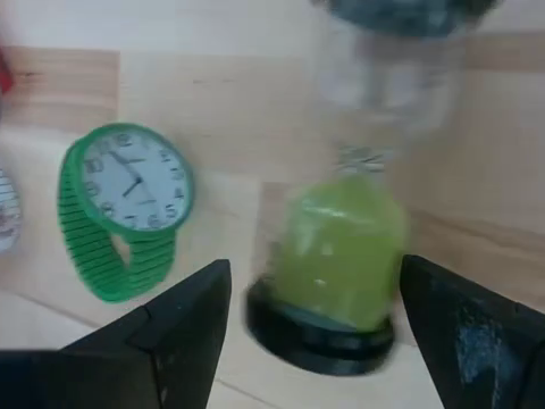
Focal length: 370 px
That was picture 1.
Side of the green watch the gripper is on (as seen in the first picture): right
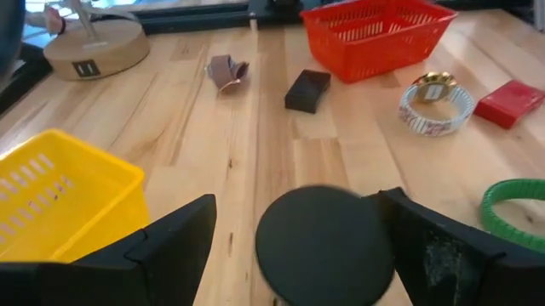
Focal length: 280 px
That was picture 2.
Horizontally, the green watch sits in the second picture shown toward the right.
